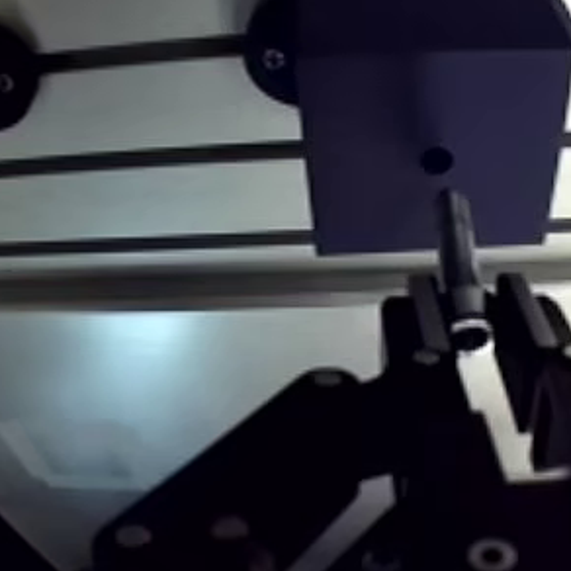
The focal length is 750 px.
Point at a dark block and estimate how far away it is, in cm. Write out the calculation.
Position in the image: (437, 30)
Opposite edges: (300, 101), (568, 92)
Apparent size = √((568 − 300)² + (101 − 92)²) = 268 px
True size ≈ 7.3 cm
Depth = focal length × true size / apparent size = 750 × 7.3 / 268 = 20.4 cm
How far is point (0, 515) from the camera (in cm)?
54.6
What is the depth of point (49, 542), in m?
0.577
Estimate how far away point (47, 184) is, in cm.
31.1
